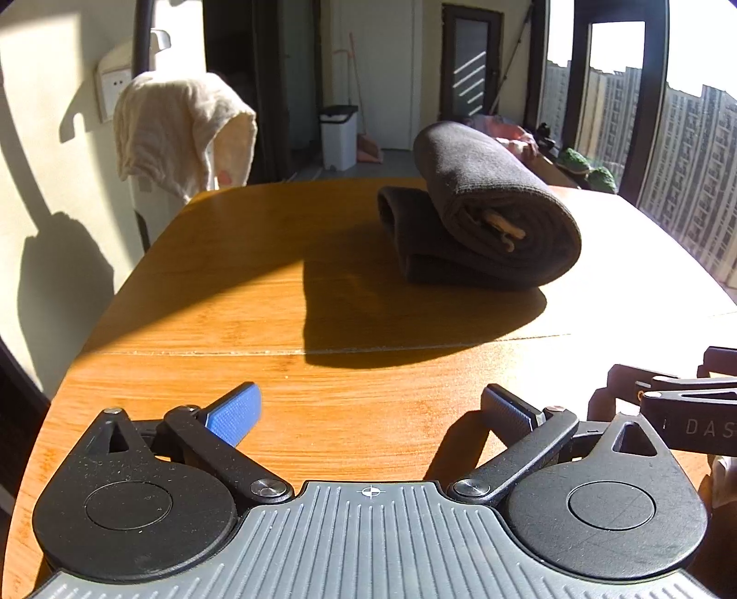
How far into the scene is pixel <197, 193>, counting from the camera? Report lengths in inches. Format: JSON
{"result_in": 14.7}
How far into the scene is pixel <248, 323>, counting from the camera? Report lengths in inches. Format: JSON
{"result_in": 7.8}
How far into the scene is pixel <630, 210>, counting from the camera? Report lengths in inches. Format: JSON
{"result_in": 14.3}
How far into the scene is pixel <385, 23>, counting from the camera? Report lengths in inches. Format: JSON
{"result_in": 69.2}
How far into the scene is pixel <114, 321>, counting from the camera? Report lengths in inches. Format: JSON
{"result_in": 7.7}
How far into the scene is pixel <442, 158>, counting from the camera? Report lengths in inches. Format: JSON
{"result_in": 8.4}
